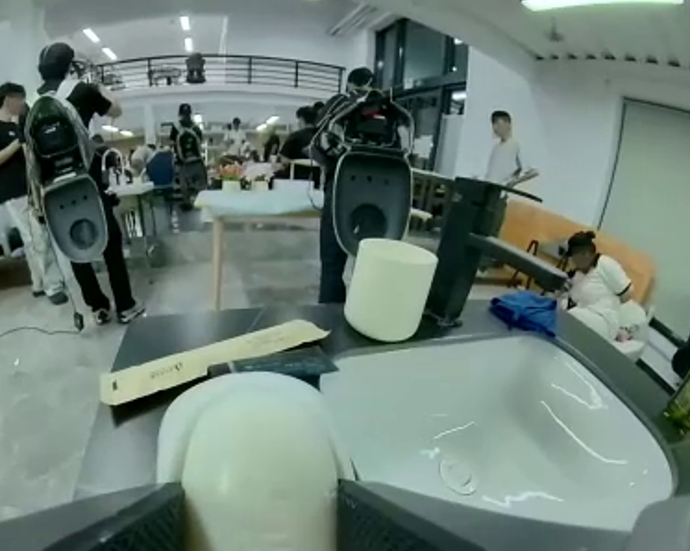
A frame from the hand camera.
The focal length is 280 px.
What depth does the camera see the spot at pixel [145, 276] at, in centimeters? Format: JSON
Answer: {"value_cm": 231.4}
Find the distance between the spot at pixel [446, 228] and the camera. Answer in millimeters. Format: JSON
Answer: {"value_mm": 382}
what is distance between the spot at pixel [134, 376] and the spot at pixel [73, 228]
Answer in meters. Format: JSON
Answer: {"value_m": 1.685}
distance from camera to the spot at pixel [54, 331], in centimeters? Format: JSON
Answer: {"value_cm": 129.5}
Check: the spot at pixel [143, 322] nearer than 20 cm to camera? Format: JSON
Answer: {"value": false}
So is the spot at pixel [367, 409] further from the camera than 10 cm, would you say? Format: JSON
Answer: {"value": true}
